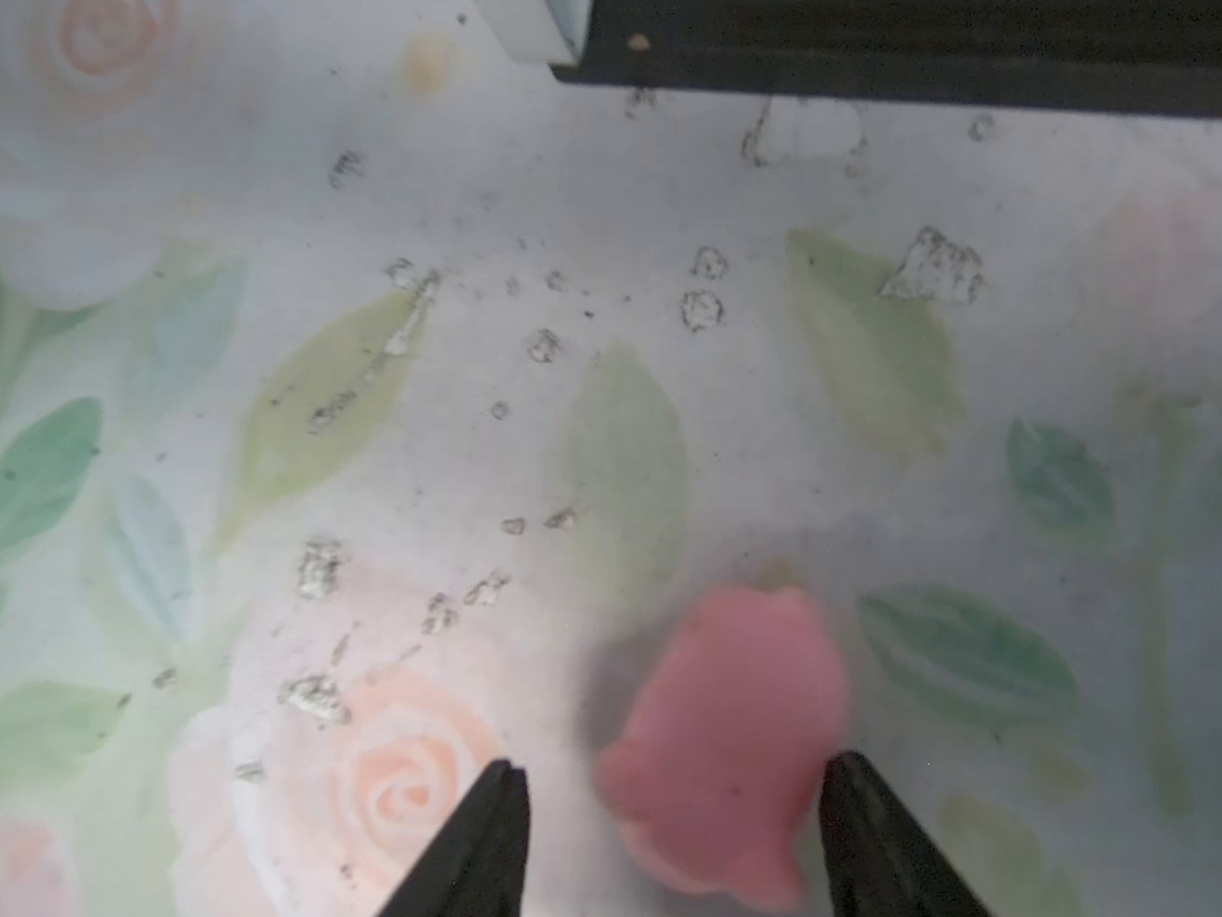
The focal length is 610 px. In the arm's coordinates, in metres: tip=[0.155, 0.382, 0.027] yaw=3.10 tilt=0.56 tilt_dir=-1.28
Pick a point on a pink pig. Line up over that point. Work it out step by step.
Pink pig: at (712, 810)
Spot straight below the gripper: (677, 736)
Gap right in the picture ≈ 0.007 m
Gap up in the picture ≈ -0.006 m
Picture right, in the arm's axes = (cos(yaw), sin(yaw)) = (cos(3.10), sin(3.10)) = (-0.999, 0.042)
Picture up, in the arm's axes = (-sin(yaw), cos(yaw)) = (-0.042, -0.999)
Move = gap right × picture right + gap up × picture up = 0.007 × (-0.999, 0.042) + (-0.006) × (-0.042, -0.999) = (-0.007, 0.006) m
Goal = tip + move = (0.155, 0.382) + (-0.007, 0.006) = (0.148, 0.388) m
Length of the move = √((-0.007)² + 0.006²) = 0.009 m
Lined up before moving (within 0.02 m)? 0.009 < 0.02, so yes
